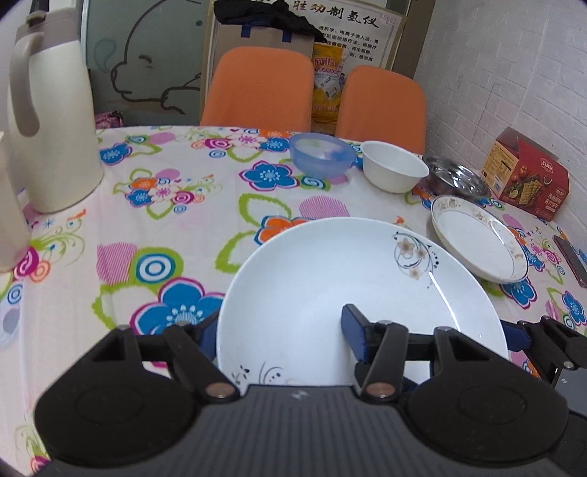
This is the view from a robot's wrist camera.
(1) Is the point at (x=401, y=283) located more distant from the camera compared to the point at (x=282, y=358)? Write 1 for yes and 0 for no.
Solution: 1
(2) Where along the depth axis is the point at (x=354, y=178), counting from the camera, in cm? Digits only.
Solution: 41.3
(3) How far away from the viewer does the point at (x=355, y=24) sit, in cm? Digits only.
Solution: 100.7
(4) please estimate depth for the point at (x=151, y=367)
In cm, please. Digits only.
Solution: 16.1
